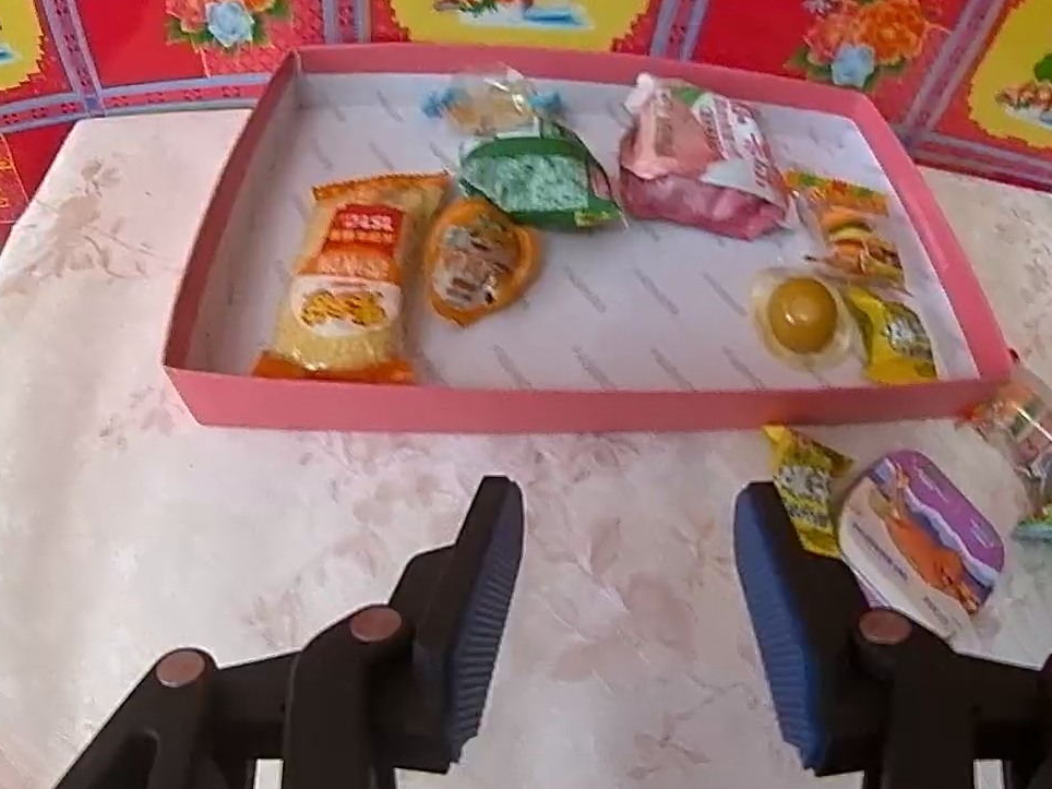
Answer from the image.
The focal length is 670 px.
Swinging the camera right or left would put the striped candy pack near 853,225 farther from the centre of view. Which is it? Left
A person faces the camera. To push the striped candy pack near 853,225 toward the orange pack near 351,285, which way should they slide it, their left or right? Right
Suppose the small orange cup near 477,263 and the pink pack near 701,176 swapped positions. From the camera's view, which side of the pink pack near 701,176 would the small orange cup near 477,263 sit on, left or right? Right
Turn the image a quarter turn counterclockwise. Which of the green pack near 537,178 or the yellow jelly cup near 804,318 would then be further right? The yellow jelly cup
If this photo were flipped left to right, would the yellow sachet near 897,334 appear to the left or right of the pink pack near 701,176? Left
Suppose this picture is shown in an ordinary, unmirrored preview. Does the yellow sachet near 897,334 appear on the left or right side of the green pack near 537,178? Right
